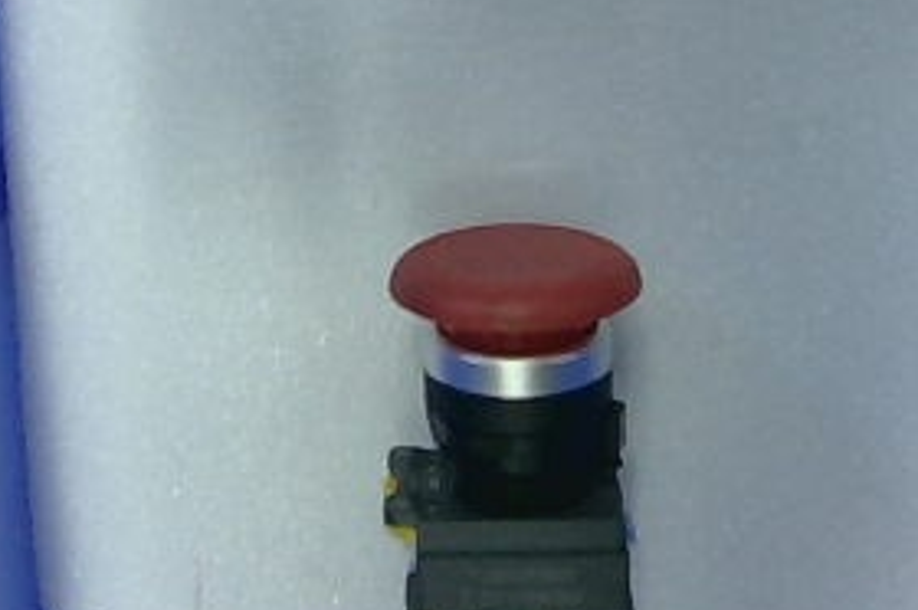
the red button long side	3.7 cm
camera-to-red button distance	22.1 cm
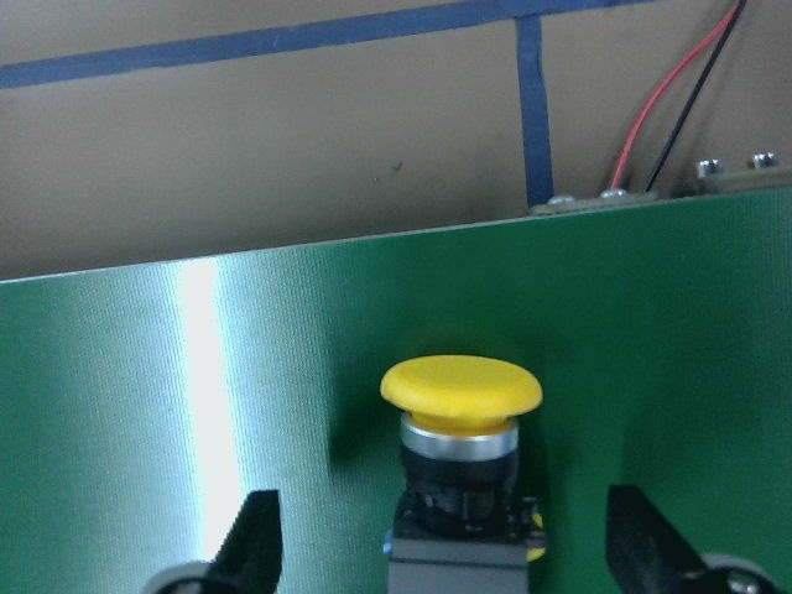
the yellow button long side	4.2 cm
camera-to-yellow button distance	14.3 cm
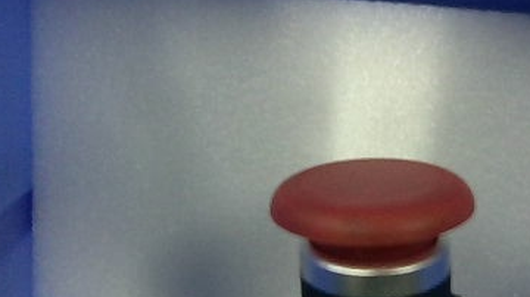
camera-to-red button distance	13.4 cm
